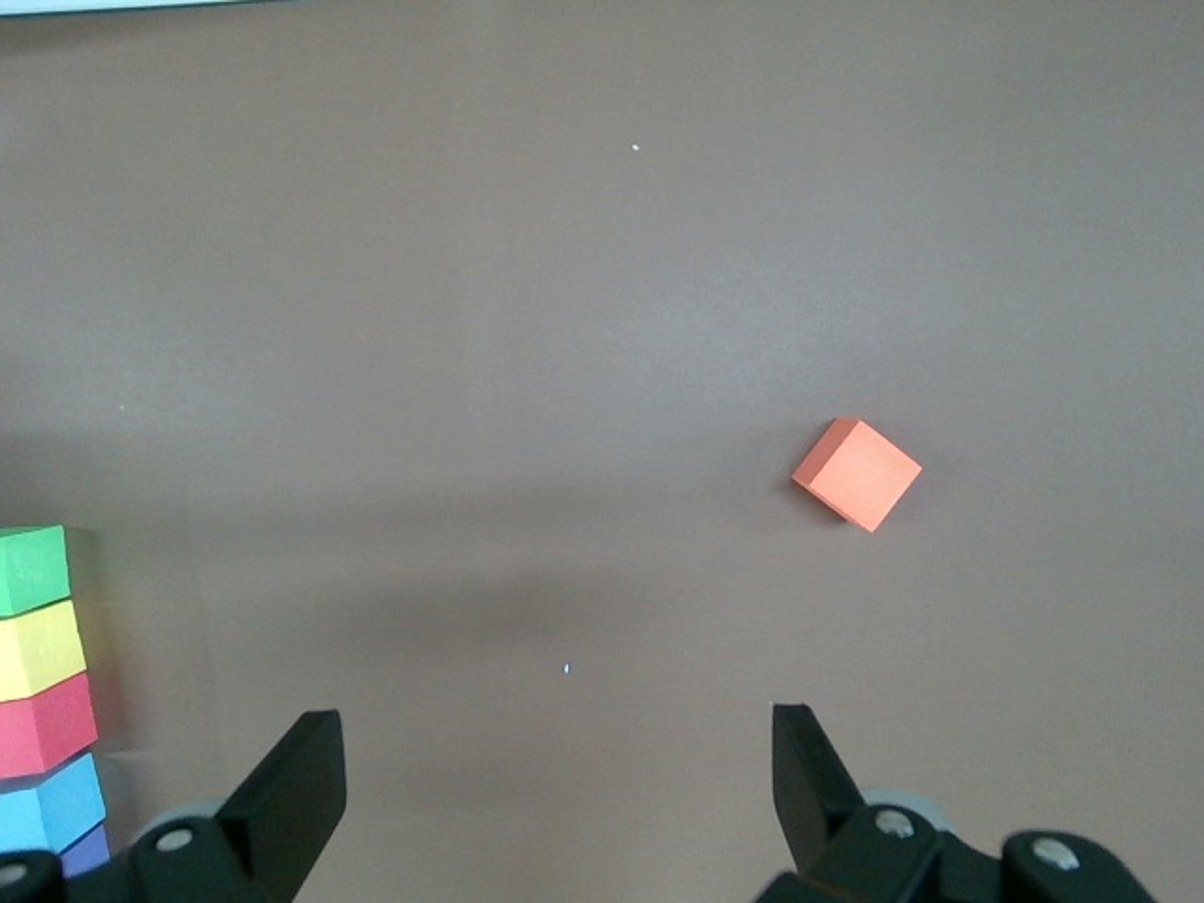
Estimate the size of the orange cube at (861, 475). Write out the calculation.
Actual size ≈ 7.2 cm
Edge pixels: (819, 443), (896, 502)
Apparent size = √((896 - 819)² + (502 - 443)²) = 97 px
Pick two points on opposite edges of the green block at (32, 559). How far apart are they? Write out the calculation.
Actual size ≈ 6.5 cm
Edge pixels: (31, 527), (35, 607)
Apparent size = √((35 - 31)² + (607 - 527)²) = 80 px
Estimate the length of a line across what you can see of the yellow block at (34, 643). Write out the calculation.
Actual size ≈ 6.2 cm
Edge pixels: (28, 614), (45, 690)
Apparent size = √((45 - 28)² + (690 - 614)²) = 78 px
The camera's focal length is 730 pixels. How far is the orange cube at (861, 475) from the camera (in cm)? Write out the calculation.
Depth = focal length · actual size / apparent size = 730 · 7.2 / 97 = 54.2 cm
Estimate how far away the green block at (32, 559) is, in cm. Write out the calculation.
Depth = focal length · actual size / apparent size = 730 · 6.5 / 80 = 59.3 cm
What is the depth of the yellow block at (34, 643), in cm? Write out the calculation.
Depth = focal length · actual size / apparent size = 730 · 6.2 / 78 = 58.0 cm
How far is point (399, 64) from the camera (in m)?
0.58
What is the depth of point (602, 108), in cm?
57.6
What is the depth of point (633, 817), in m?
0.62
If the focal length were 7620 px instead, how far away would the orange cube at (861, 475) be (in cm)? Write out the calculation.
Depth = focal length · actual size / apparent size = 7620 · 7.2 / 97 = 565.6 cm
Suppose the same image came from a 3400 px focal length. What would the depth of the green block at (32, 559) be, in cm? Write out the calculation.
Depth = focal length · actual size / apparent size = 3400 · 6.5 / 80 = 276.2 cm
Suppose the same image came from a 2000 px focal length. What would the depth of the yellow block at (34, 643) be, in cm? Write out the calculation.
Depth = focal length · actual size / apparent size = 2000 · 6.2 / 78 = 159.0 cm
